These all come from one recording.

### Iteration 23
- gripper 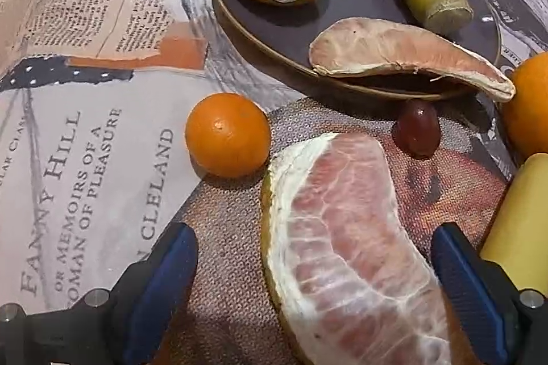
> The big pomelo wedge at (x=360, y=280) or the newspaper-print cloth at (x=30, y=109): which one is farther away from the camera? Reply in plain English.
When the big pomelo wedge at (x=360, y=280) and the newspaper-print cloth at (x=30, y=109) are compared by camera distance, the farther is the newspaper-print cloth.

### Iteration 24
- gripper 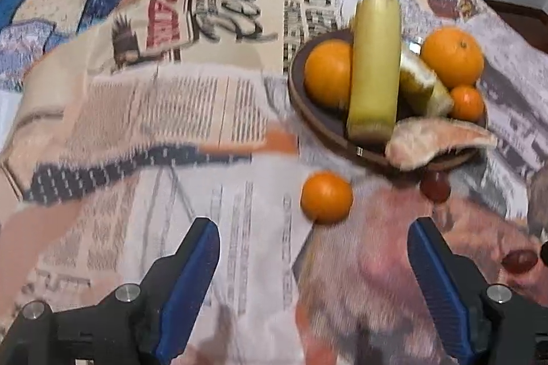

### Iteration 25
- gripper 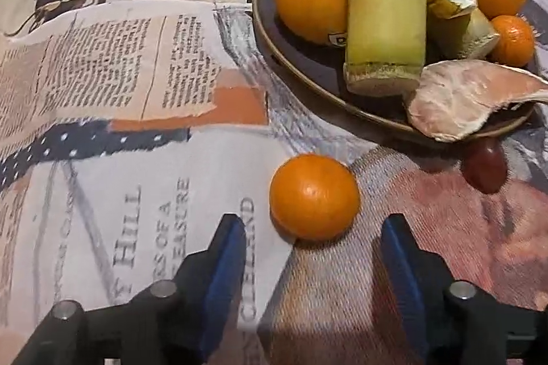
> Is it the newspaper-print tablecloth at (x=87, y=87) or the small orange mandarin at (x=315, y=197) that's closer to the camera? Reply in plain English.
Comparing the newspaper-print tablecloth at (x=87, y=87) with the small orange mandarin at (x=315, y=197), the nearer to the camera is the small orange mandarin.
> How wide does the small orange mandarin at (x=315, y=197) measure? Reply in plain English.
Edge to edge, the small orange mandarin at (x=315, y=197) spans 3.4 cm.
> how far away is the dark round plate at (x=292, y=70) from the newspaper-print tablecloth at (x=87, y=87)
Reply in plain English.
The Euclidean distance from the newspaper-print tablecloth at (x=87, y=87) to the dark round plate at (x=292, y=70) measures 11.2 cm.
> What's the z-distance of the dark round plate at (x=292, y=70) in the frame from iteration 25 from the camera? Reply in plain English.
The z-distance from the camera to the dark round plate at (x=292, y=70) in the frame from iteration 25 is 16.7 cm.
